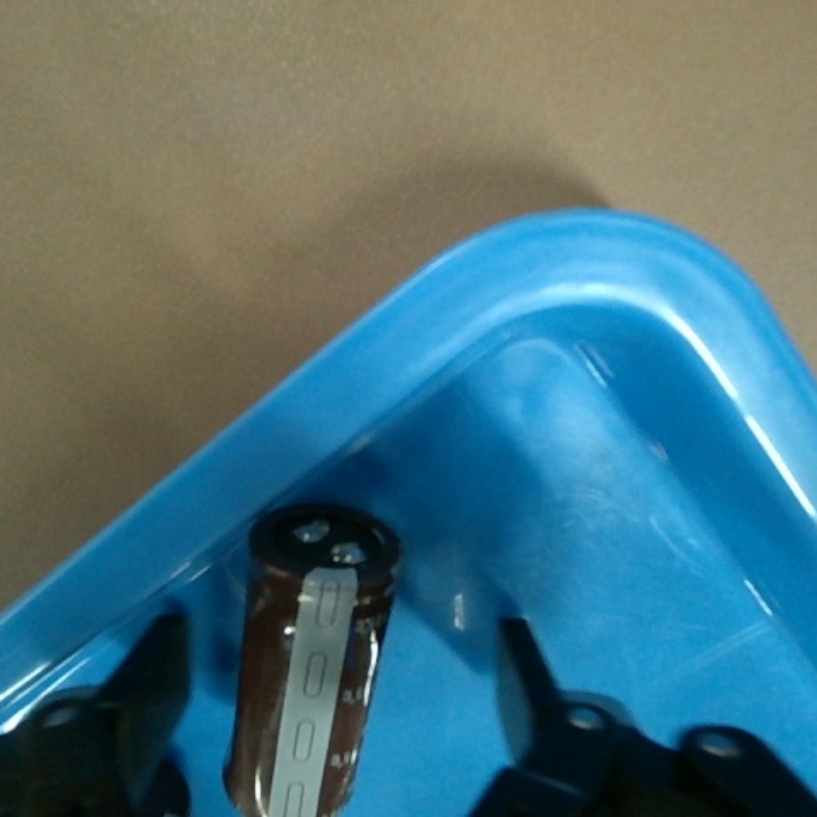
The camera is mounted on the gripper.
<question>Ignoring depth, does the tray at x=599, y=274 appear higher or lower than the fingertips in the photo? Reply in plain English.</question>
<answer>In the photo, the tray at x=599, y=274 appears higher than the fingertips.</answer>
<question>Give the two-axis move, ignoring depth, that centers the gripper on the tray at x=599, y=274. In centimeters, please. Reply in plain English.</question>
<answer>Jog 4.1cm to the right and 8.8cm up.</answer>
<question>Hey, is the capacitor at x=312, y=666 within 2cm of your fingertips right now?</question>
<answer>No</answer>
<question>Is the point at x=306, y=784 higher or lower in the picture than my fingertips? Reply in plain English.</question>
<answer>The point at x=306, y=784 is lower in the picture.</answer>
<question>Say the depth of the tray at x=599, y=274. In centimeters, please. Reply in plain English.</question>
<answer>That's 9.4cm.</answer>
